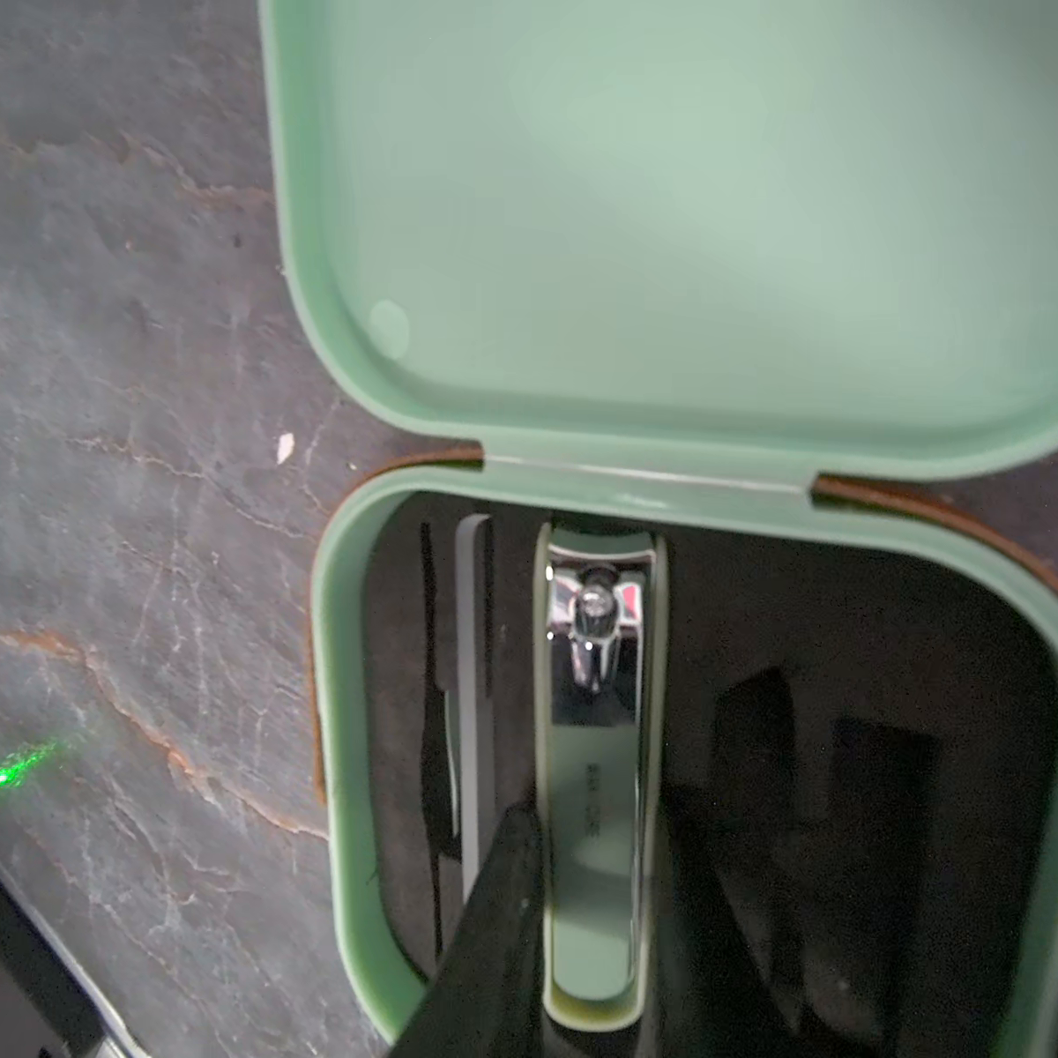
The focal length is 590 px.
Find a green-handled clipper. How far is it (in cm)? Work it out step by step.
Pixel: (601, 589)
Endpoints: (538, 777), (659, 778)
Size in pixels = √((659 − 538)² + (778 − 777)²) = 121 px
Actual size ≈ 1.8 cm
Distance from the camera = focal length × actual size / size in pixels = 590 × 1.8 / 121 = 8.8 cm
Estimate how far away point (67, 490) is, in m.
0.147
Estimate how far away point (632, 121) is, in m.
0.068
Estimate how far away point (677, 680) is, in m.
0.087
